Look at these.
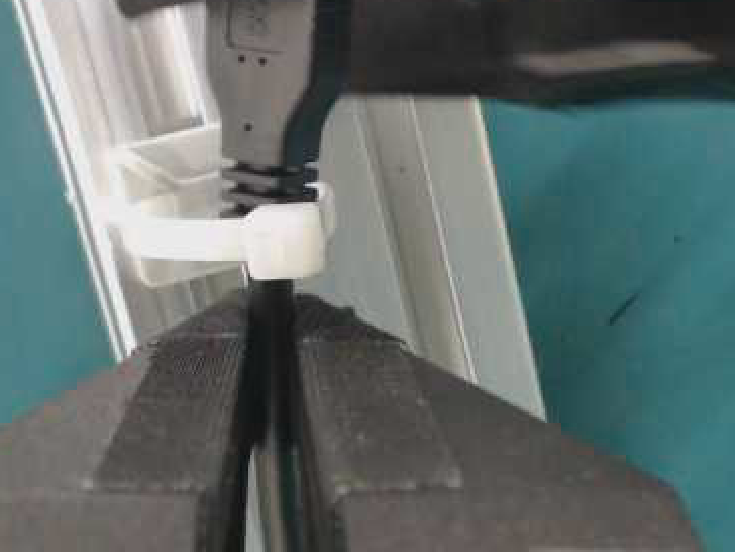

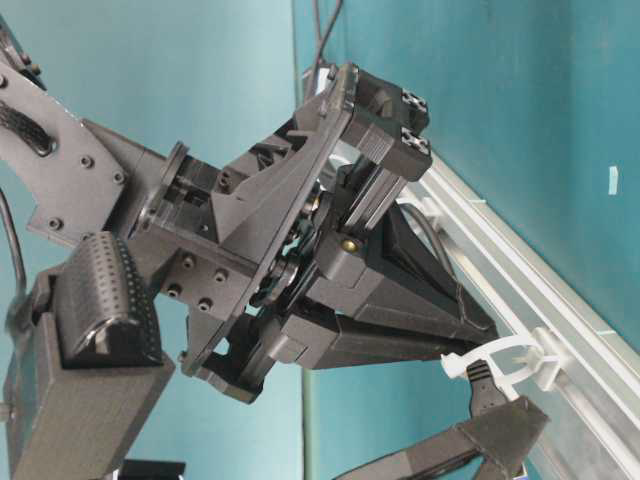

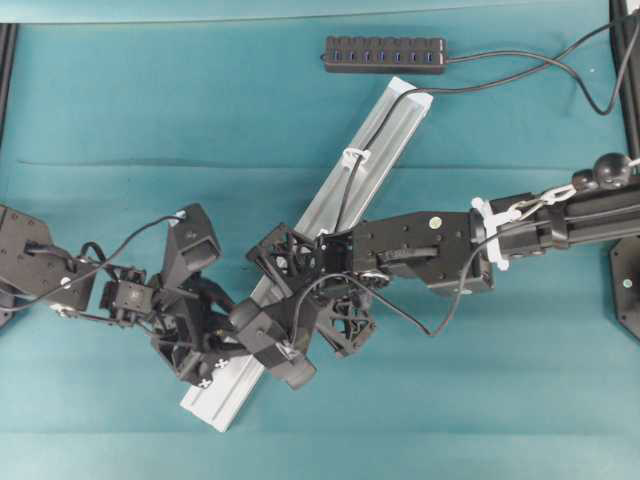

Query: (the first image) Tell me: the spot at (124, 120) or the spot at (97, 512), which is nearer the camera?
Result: spot at (97, 512)
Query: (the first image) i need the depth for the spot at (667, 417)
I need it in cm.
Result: 24.7
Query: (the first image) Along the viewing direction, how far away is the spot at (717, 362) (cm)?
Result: 24.9
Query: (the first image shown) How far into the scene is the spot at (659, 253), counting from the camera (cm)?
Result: 24.1
